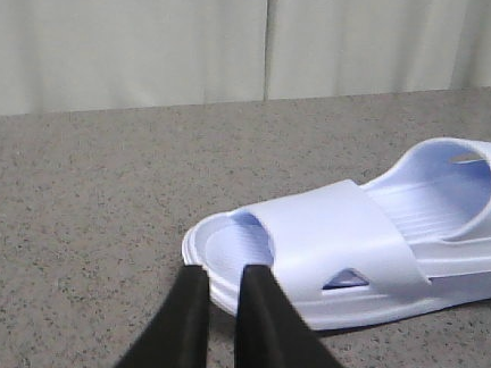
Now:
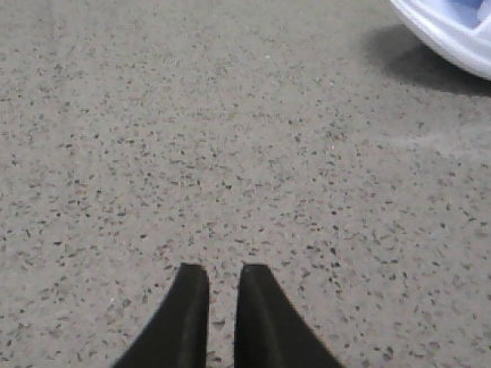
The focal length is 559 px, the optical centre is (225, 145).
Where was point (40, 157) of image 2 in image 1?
out of view
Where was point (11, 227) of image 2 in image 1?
out of view
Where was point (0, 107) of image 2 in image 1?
out of view
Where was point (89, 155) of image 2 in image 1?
out of view
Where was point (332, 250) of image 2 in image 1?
out of view
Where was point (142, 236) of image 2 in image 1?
out of view
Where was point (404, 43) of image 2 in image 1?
hidden
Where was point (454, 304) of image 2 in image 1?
out of view
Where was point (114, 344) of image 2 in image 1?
out of view
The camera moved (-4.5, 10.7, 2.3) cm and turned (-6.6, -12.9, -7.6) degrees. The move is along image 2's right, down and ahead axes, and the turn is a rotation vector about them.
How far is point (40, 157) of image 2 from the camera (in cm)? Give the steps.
Match in image 1: out of view, so can't triangulate
Depth ≈ 22.5 cm
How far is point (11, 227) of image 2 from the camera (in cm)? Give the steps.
Match in image 1: out of view, so can't triangulate
Depth ≈ 19.2 cm
